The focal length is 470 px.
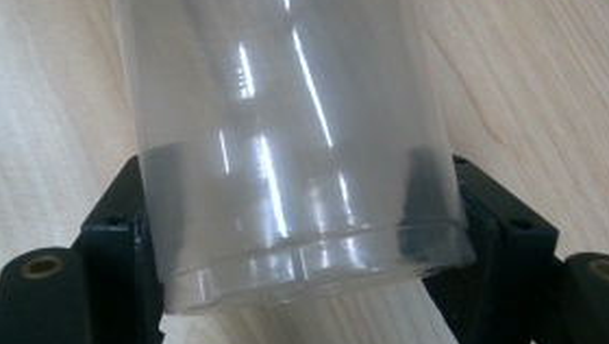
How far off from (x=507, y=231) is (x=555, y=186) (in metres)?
0.128

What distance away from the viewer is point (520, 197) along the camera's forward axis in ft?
0.603

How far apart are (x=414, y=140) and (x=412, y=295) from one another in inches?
4.18

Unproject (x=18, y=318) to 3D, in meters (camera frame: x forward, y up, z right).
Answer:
(0.054, -0.018, -0.035)

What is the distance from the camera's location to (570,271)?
0.072 metres

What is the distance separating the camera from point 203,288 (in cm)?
7.0

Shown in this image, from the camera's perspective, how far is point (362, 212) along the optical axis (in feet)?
0.233

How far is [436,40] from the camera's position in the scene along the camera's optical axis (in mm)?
187

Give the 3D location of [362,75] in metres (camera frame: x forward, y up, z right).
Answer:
(0.074, 0.015, 0.009)

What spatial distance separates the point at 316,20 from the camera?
0.072 metres

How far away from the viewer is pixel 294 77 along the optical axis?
7.1 cm

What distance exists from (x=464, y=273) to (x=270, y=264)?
3.8 cm

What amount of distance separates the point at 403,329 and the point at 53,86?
0.487 feet

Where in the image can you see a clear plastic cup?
(288, 118)

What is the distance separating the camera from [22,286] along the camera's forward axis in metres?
0.060

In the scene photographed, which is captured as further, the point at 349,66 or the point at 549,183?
the point at 549,183

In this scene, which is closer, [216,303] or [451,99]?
[216,303]

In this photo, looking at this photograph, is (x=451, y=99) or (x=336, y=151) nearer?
(x=336, y=151)
